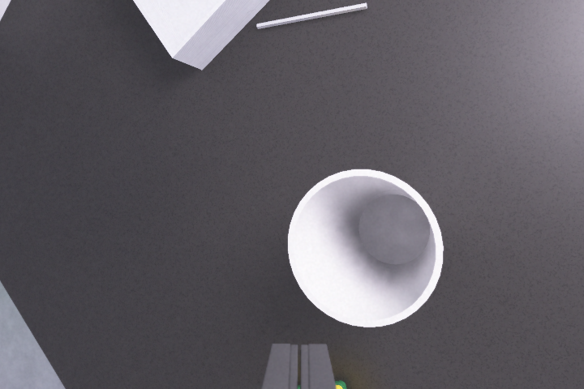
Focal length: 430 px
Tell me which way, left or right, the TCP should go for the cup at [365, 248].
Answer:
right
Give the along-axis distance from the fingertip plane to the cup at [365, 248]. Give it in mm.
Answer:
164mm
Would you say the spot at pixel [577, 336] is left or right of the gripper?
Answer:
right
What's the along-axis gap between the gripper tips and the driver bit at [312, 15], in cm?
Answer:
23.1cm
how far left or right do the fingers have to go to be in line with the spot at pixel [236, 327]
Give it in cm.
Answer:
left 5.0cm
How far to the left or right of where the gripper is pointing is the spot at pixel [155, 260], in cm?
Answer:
left 12.3cm
